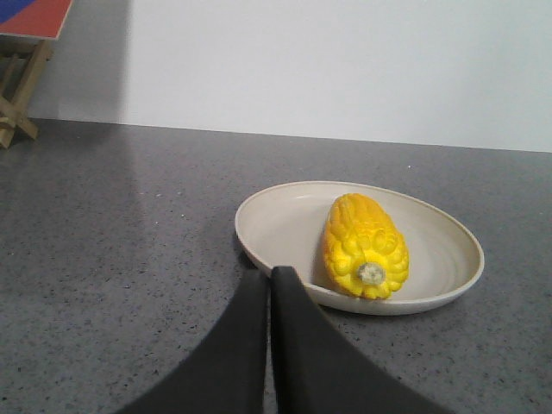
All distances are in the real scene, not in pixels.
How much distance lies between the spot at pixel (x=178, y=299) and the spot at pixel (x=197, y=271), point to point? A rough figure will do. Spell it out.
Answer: Thirty-six millimetres.
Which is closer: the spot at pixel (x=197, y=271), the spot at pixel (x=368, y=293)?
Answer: The spot at pixel (x=368, y=293).
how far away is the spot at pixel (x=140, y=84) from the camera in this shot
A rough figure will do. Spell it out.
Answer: Six hundred seventy-two millimetres.
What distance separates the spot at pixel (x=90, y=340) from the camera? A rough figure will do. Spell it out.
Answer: Two hundred fifty-one millimetres.
